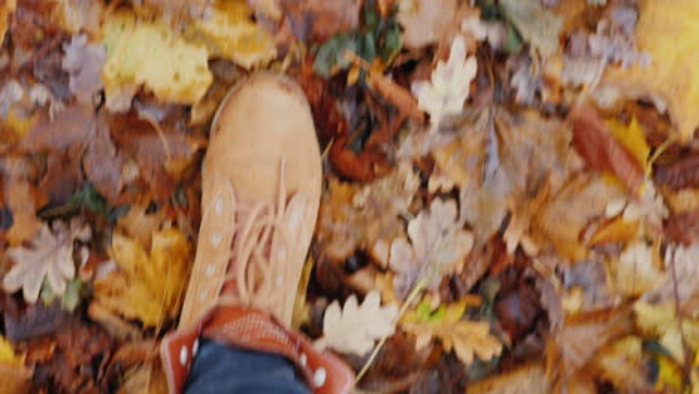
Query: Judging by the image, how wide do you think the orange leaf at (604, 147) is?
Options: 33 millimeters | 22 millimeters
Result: 33 millimeters
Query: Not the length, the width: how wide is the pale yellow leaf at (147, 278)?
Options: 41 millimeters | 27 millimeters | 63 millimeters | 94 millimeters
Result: 94 millimeters
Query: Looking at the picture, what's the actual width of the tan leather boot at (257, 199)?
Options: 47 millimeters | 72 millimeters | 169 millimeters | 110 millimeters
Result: 110 millimeters
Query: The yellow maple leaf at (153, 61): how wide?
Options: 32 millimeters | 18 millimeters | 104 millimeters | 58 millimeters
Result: 104 millimeters
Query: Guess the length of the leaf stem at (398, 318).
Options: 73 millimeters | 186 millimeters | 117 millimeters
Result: 117 millimeters
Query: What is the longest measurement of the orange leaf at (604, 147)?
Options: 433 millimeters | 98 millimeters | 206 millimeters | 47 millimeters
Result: 98 millimeters
